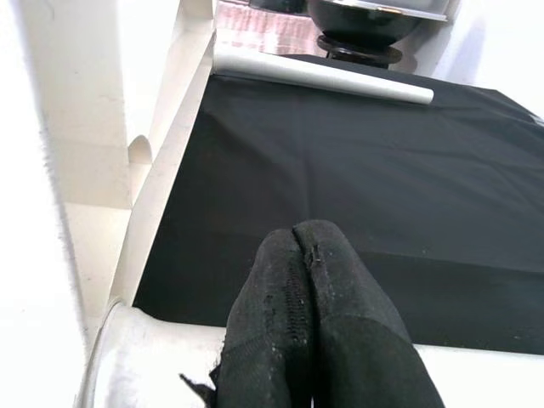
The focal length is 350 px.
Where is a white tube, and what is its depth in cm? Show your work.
Pixel: (246, 63)
Edge pixels: (321, 88), (324, 67)
Size in the image = √((324 − 321)² + (88 − 67)²) = 21 px
True size ≈ 3.4 cm
Distance from the camera = focal length × true size ÷ size in the image = 350 × 3.4 ÷ 21 = 56.7 cm
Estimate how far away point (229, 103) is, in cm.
45.4
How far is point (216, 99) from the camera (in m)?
0.455
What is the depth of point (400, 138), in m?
0.465
